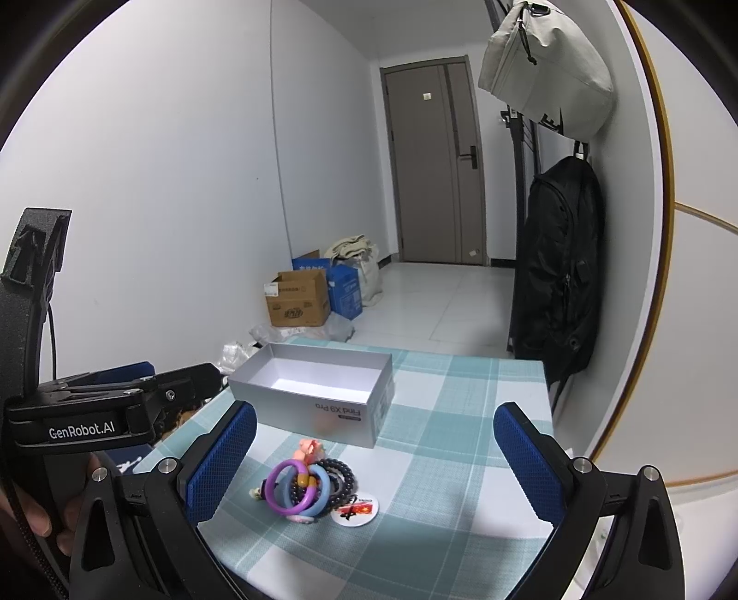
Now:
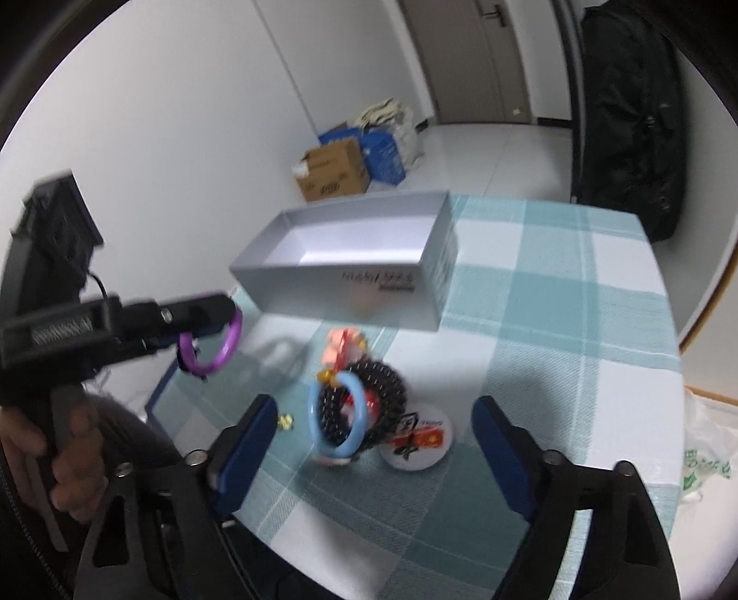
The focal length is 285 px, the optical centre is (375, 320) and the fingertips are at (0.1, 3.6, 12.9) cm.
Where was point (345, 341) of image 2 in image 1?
[313, 447]
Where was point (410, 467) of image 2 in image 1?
[350, 524]
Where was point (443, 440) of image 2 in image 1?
[372, 510]
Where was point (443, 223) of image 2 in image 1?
[385, 377]
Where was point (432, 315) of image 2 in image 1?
[371, 438]
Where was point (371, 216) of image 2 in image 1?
[334, 362]
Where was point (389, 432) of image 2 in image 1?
[337, 504]
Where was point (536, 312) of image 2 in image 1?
[443, 438]
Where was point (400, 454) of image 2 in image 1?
[344, 517]
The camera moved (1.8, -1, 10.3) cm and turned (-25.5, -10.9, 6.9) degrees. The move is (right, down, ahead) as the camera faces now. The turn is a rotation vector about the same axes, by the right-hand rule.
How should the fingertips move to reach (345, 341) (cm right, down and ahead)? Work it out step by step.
Match in image 1: (313, 447)
Lens distortion: too large to triangulate
Depth by eye ~ 18.1 cm
Right of the camera = (x - centre x) * depth / focal length = (345 - 375) * 18.1 / 285 = -1.9 cm
Down from the camera = (y - centre y) * depth / focal length = (341 - 320) * 18.1 / 285 = 1.3 cm
From the fingertips = (right, down, depth) - fingertips = (-1.9, 1.3, 18.1) - (0.1, 3.6, 12.9) = (-2.0, -2.3, 5.2) cm
If I closed now, would that point be between the fingertips? no
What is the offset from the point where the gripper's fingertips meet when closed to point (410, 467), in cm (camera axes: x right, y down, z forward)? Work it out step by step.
Match in image 1: (350, 524)
Lens distortion: too large to triangulate
Depth by eye ~ 13.5 cm
Right of the camera ~ 1.8 cm
Down from the camera ~ 7.7 cm
From the fingertips = (right, down, depth) - fingertips = (1.8, 7.7, 13.5) - (0.1, 3.6, 12.9) = (1.7, 4.1, 0.6) cm
If I closed now, would that point be between the fingertips? no
